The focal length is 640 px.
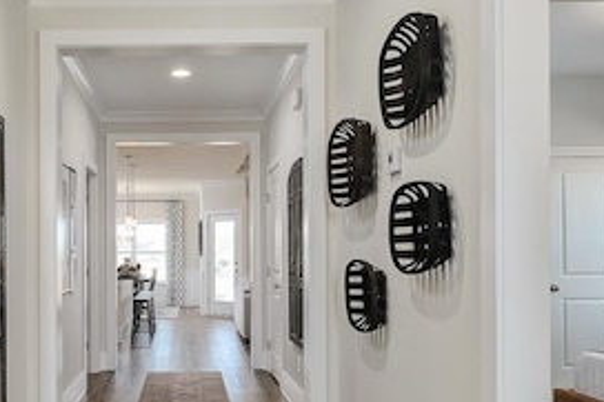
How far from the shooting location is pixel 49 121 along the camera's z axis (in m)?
3.39

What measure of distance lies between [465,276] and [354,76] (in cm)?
155

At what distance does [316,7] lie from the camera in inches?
147

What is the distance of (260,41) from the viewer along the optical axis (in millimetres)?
3647

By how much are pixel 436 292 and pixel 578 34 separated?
353 centimetres

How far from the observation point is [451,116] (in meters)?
2.22

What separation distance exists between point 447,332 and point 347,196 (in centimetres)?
108

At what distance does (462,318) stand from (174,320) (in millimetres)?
10155

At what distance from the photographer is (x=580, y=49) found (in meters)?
5.49

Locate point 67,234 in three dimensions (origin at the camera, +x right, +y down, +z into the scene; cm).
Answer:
(-177, 25, 461)

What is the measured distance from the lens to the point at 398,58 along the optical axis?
2.46 metres

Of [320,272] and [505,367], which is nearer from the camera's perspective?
[505,367]

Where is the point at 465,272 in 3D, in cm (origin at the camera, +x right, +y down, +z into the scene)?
(48, 23, 207)

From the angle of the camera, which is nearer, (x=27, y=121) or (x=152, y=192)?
(x=27, y=121)

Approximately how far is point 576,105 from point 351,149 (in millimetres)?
3760

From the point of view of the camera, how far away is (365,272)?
2.85 metres

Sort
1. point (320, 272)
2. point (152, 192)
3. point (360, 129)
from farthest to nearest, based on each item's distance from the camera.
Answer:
1. point (152, 192)
2. point (320, 272)
3. point (360, 129)

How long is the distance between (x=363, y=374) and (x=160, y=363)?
4.34 metres

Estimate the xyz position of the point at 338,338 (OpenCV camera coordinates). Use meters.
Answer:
(0.18, 0.76, 3.52)

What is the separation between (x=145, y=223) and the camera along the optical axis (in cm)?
1391

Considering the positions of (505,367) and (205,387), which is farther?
(205,387)

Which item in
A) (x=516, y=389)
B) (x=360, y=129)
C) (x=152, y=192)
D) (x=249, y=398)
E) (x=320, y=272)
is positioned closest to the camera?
(x=516, y=389)

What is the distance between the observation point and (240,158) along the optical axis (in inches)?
387
